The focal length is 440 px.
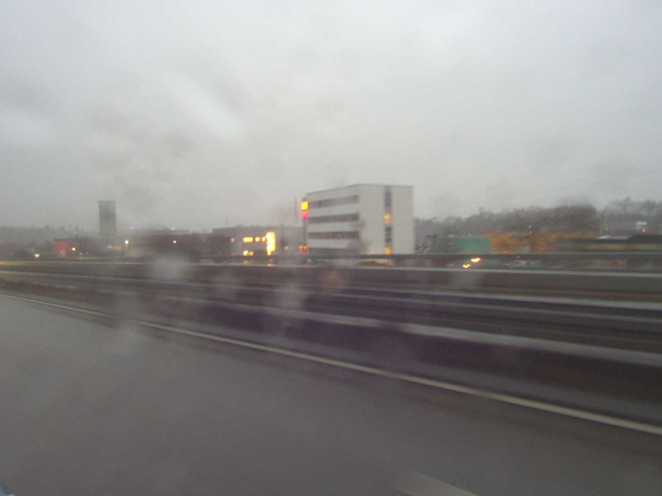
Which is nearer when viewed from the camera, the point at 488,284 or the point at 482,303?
the point at 488,284

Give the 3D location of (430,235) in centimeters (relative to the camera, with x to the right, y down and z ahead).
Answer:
(135, -17, 604)

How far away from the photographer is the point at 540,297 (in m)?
5.28

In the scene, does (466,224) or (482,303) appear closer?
(466,224)

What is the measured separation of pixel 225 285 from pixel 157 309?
180cm

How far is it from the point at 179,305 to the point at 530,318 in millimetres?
8214

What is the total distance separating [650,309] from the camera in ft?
16.1

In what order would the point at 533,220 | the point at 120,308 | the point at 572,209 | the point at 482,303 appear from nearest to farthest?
the point at 482,303 → the point at 120,308 → the point at 533,220 → the point at 572,209

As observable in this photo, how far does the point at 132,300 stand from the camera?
11856 millimetres

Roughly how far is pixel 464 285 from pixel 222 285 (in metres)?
5.85

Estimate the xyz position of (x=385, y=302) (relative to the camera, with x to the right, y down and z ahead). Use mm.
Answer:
(772, 743, 6241)

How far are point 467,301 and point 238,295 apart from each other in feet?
14.1

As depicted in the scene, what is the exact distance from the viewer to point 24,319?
9717 mm

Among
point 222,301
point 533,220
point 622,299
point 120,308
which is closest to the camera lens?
point 622,299

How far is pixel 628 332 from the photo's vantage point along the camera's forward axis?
4.43 m

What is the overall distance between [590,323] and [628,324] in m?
0.34

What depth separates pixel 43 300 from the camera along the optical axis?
1362cm

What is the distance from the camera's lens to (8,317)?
32.2 ft

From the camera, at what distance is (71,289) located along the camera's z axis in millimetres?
15424

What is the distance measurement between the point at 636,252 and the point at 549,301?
846 centimetres

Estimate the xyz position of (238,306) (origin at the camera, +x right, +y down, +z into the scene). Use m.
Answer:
(-2.09, 1.28, 9.77)

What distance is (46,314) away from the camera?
10207 mm

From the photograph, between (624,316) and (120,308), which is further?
(120,308)
